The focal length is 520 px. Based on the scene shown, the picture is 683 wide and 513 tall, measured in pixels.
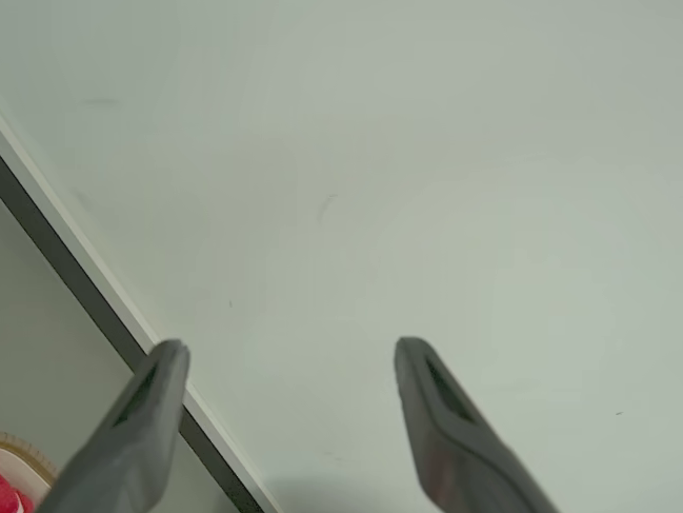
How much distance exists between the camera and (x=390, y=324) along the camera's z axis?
65.9 cm

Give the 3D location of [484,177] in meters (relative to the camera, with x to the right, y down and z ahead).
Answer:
(0.149, -0.081, 0.573)

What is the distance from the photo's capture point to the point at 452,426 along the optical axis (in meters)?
0.082

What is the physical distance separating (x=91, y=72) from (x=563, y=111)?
490mm

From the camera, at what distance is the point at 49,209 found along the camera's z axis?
24.20 inches

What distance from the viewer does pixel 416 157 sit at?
0.569 m

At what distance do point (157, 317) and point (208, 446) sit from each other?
0.242 metres

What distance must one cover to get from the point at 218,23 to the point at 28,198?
0.325 metres

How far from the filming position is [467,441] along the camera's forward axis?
0.078 m

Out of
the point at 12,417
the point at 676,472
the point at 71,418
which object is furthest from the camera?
the point at 676,472

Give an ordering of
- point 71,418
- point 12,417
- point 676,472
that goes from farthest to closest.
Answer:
point 676,472 > point 71,418 > point 12,417

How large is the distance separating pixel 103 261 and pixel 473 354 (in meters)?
0.497

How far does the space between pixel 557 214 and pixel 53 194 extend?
0.590m

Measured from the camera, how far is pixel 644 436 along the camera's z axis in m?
0.703

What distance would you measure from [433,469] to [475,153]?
0.515m

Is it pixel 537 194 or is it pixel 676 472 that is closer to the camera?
pixel 537 194

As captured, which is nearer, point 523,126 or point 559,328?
point 523,126

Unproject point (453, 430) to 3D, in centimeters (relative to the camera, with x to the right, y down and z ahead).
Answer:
(1.8, 2.7, 8.1)

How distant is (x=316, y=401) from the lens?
726mm

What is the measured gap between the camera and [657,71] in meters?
0.520

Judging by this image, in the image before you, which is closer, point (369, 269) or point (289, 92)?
point (289, 92)

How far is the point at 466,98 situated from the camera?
0.542 meters

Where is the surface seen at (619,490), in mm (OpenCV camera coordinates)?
(400, 337, 747)
